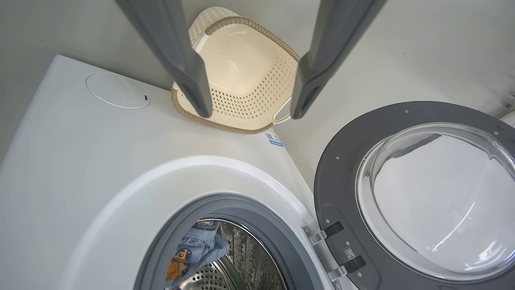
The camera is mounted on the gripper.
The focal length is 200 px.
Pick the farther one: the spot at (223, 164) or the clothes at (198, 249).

The spot at (223, 164)

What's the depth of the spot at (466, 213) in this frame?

Approximately 31.0 centimetres

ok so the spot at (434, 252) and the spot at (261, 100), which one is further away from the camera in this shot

The spot at (261, 100)

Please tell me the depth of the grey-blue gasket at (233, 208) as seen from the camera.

Approximately 36.2 centimetres

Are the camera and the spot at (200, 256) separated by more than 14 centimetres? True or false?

True

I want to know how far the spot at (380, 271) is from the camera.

Approximately 33.4 centimetres

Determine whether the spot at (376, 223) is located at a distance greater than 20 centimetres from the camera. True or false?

True

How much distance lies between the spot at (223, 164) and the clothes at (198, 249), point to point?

Approximately 15.8 centimetres

